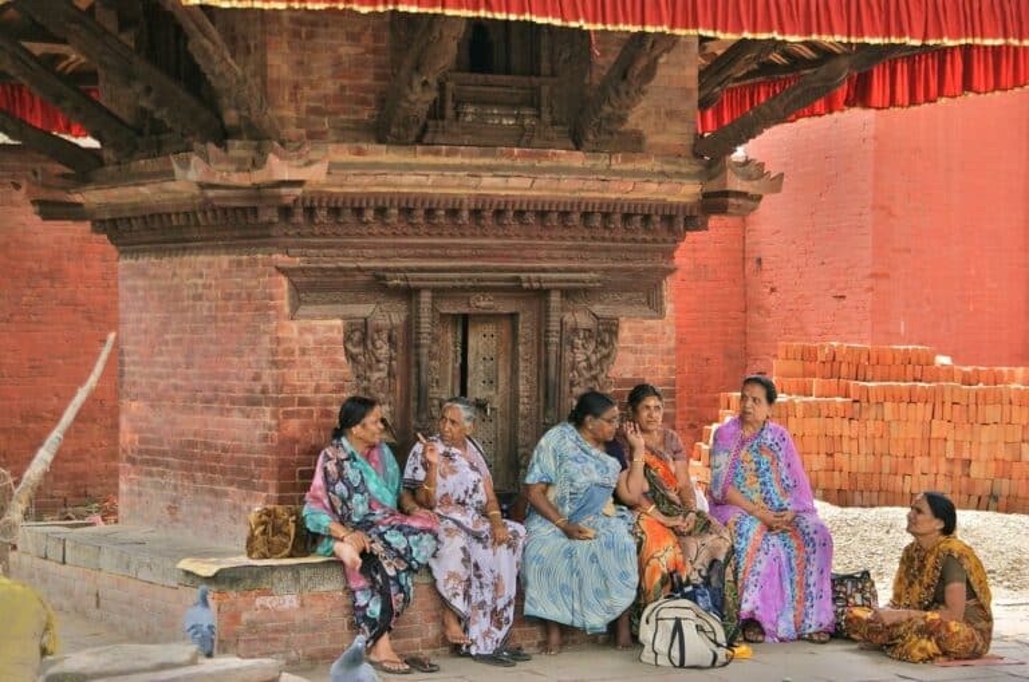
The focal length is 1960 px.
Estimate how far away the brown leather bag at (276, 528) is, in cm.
1022.7
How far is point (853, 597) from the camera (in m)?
11.188
